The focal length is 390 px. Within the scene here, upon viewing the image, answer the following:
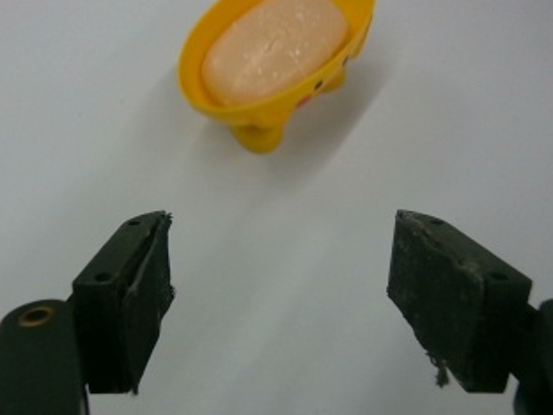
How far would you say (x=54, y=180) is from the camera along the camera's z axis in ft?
0.762

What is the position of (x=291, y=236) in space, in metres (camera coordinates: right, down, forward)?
(0.008, 0.017, 0.219)

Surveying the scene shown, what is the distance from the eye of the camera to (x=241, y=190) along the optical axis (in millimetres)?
230

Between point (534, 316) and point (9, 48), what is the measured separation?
1.148 feet

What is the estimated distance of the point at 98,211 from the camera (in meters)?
0.224

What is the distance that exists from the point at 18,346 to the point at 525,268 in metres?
0.233

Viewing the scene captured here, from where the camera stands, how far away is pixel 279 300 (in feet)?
0.672

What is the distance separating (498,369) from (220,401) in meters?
0.147

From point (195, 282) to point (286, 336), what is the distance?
5.6cm

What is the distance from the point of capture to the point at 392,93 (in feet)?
0.847

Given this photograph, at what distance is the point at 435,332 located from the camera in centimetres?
8.4

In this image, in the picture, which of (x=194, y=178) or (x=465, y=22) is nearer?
(x=194, y=178)

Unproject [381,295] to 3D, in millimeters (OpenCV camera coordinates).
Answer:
(55, 46, 207)

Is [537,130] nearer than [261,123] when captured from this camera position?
No

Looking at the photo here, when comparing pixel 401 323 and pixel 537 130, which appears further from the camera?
pixel 537 130

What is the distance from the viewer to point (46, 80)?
10.37 inches

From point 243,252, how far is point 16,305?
0.129m

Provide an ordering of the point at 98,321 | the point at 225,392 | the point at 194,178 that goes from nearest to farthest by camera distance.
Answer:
the point at 98,321 < the point at 225,392 < the point at 194,178

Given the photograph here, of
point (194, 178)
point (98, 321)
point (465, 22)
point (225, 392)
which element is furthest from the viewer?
point (465, 22)

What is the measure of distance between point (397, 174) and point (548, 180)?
3.40 inches

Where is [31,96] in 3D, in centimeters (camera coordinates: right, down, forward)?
(-17.2, -7.8, 25.8)

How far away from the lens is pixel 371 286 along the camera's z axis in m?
0.209

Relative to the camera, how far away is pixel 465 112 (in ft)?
0.828
